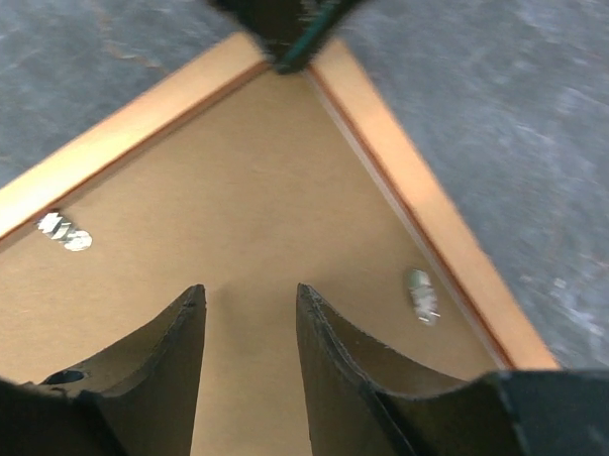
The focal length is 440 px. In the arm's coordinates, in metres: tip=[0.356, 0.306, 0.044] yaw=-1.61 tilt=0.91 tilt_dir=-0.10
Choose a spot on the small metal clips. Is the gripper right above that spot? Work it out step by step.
Small metal clips: at (62, 230)
Spot straight below the gripper: (245, 288)
Offset right in the picture: about -0.071 m
Offset up in the picture: about 0.023 m
Picture right, in the arm's axes = (cos(yaw), sin(yaw)) = (cos(-1.61), sin(-1.61)) = (-0.039, -0.999)
Picture up, in the arm's axes = (-sin(yaw), cos(yaw)) = (0.999, -0.039)
Move = offset right * picture right + offset up * picture up = -0.071 * (-0.039, -0.999) + 0.023 * (0.999, -0.039) = (0.026, 0.070) m
New position = tip + move = (0.356, 0.306) + (0.026, 0.070) = (0.382, 0.376) m
Length of the move = sqrt(0.026^2 + 0.070^2) = 0.075 m
Lined up (within 0.02 m)? 0.075 >= 0.02, so no
